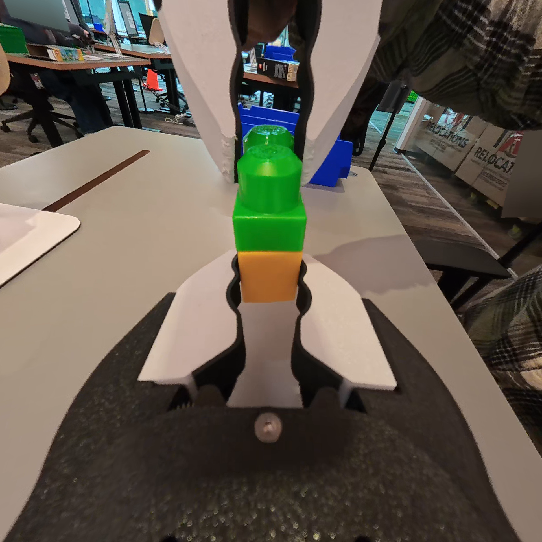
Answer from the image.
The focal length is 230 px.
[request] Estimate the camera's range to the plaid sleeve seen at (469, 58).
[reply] 20.7cm
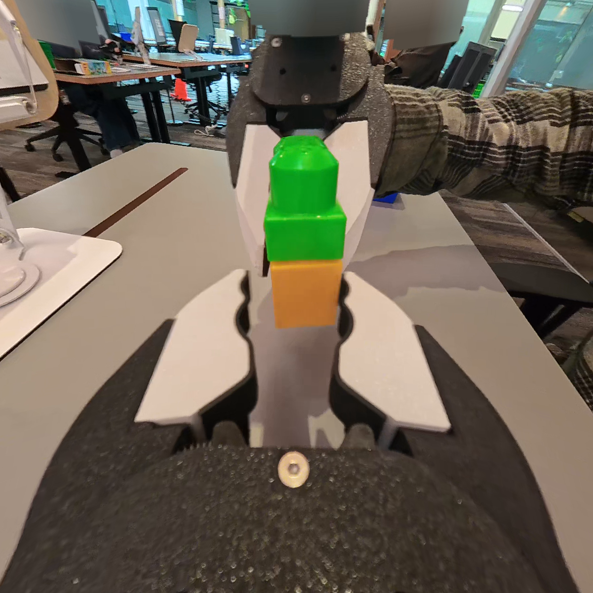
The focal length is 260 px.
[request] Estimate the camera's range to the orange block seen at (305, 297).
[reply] 12.3cm
